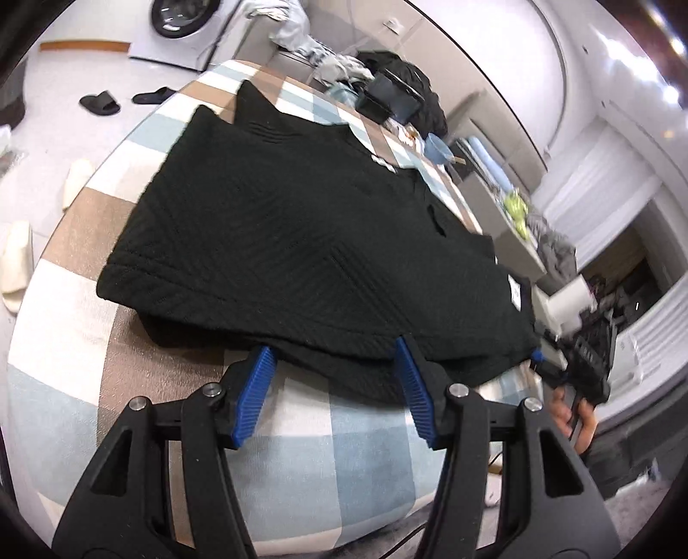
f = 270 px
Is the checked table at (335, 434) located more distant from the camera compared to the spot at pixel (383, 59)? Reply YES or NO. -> NO
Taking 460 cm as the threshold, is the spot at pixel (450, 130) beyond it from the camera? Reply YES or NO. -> NO
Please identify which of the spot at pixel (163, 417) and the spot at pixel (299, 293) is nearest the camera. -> the spot at pixel (163, 417)
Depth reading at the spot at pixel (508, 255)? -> 84.6 cm
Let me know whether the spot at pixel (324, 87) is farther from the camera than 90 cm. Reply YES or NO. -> YES
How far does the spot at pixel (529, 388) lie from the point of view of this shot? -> 32.8 cm
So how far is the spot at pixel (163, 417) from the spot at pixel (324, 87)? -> 161.7 cm
